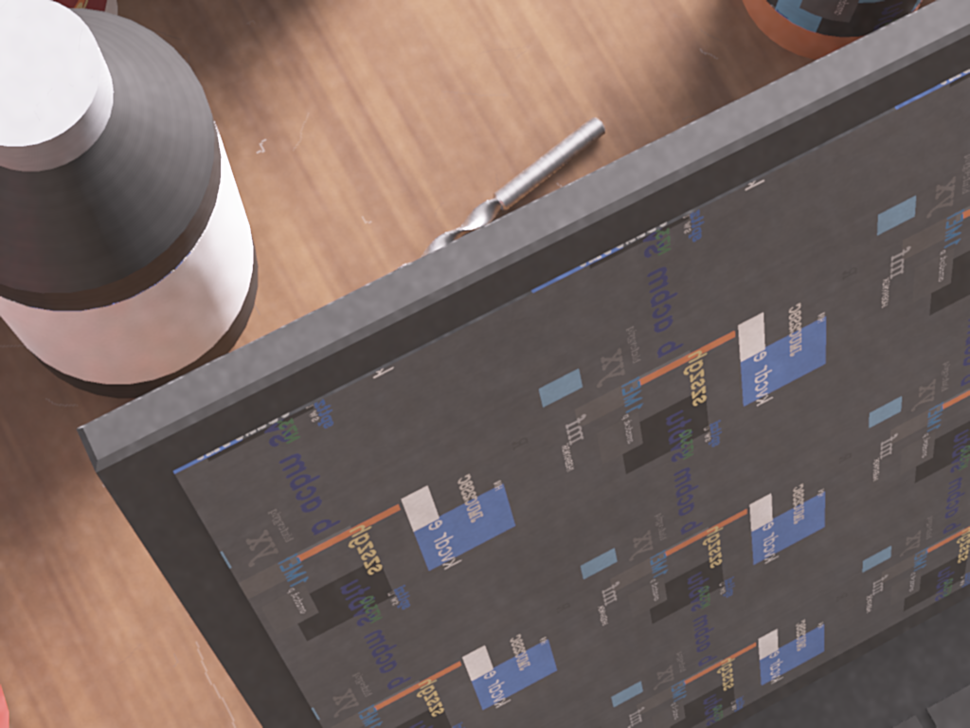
the spot at pixel (817, 702) camera distance: 43.6 cm
which farther the spot at pixel (477, 601) vs the spot at pixel (734, 659): the spot at pixel (734, 659)
the spot at pixel (817, 702) distance from the spot at pixel (376, 61): 19.6 cm
viewer distance to the spot at pixel (101, 298): 38.6 cm
